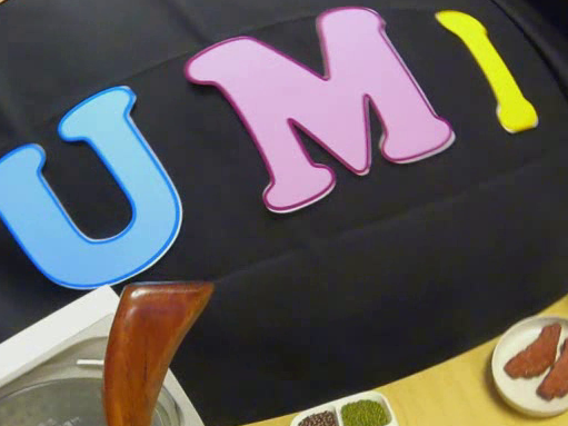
> If I drew a straight line from the reddish-brown wooden spoon seen at <142, 372> to pixel <89, 326>, how long would it be? A rough figure will do.
105 millimeters.
> How far is the reddish-brown wooden spoon seen at <142, 372> from where the picture was taken? A rough figure will do.
89 millimeters.
> What's the distance to pixel <75, 423> from the camera position? A rough figure will do.
175 millimeters.
> what depth is pixel <48, 388> at
A rough figure will do.
161 millimeters.
> Give me the depth of pixel <337, 108>. A rough figure will do.
520 millimeters.
